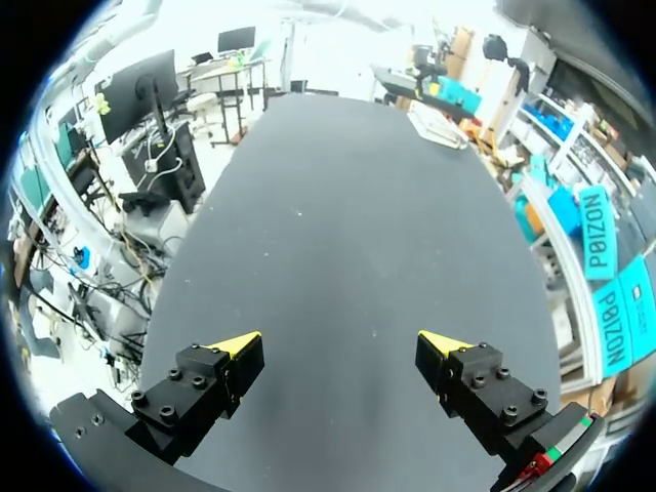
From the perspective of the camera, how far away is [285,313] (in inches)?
9.07

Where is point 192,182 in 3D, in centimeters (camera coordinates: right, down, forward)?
(-95.2, -46.6, 111.4)

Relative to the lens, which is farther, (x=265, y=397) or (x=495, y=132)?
(x=495, y=132)

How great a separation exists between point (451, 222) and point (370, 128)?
0.344m

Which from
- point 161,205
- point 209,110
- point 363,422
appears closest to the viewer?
point 363,422

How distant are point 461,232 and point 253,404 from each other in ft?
1.331

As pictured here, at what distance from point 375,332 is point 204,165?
1935 millimetres

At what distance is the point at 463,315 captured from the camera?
262 millimetres

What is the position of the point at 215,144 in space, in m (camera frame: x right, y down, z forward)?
(-1.170, -1.049, 1.616)

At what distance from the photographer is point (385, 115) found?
600mm

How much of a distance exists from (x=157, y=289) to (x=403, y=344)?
1.113m

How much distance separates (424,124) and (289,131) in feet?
1.323

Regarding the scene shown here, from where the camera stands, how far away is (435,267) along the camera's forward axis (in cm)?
29.8

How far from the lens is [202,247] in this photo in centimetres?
25.4

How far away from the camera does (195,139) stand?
170.3cm

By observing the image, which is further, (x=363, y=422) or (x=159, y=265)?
(x=159, y=265)

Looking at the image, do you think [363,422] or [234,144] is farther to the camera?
[234,144]

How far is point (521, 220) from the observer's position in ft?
4.751

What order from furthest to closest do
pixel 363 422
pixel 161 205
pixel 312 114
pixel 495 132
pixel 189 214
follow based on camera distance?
pixel 495 132, pixel 189 214, pixel 161 205, pixel 312 114, pixel 363 422

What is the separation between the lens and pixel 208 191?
1.325 m

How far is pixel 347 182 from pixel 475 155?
54.5cm

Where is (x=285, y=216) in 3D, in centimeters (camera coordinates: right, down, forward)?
(-7.8, -5.5, 30.2)

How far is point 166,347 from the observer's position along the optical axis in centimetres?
17.6
